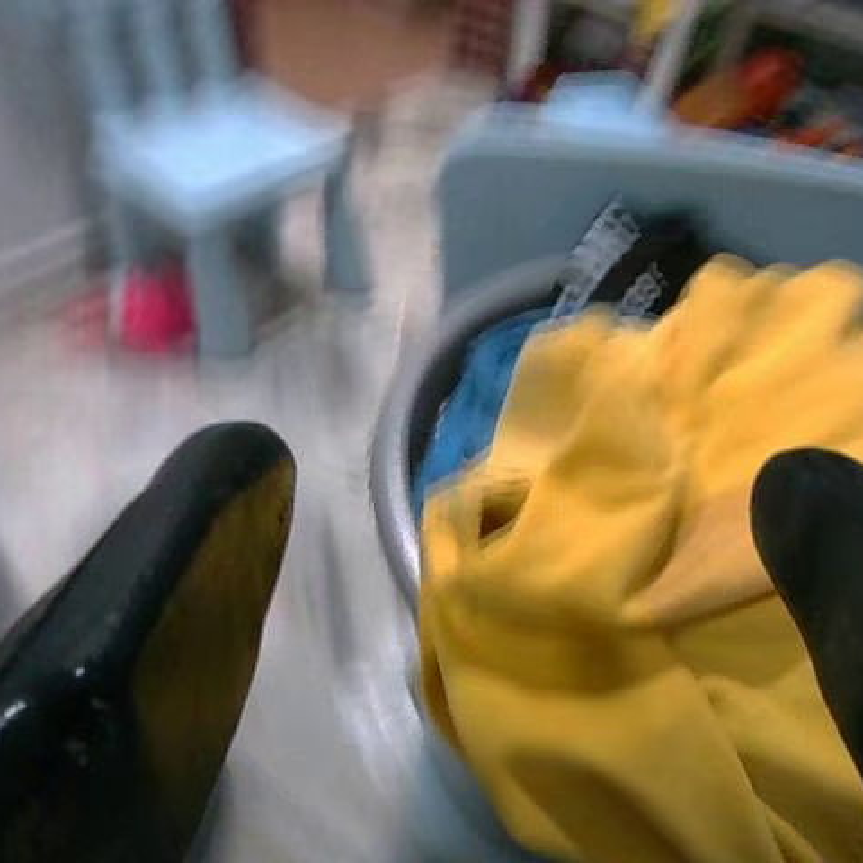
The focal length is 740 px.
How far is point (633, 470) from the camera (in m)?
0.234
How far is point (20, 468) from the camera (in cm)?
97.4
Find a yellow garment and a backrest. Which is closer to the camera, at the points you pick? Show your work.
Yellow garment: pixel (619, 675), depth ≈ 21.0 cm
Backrest: pixel (144, 54), depth ≈ 106.4 cm
Compare the depths: 21.0 < 106.4
Closer to the camera: yellow garment
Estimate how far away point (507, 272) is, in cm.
48.4
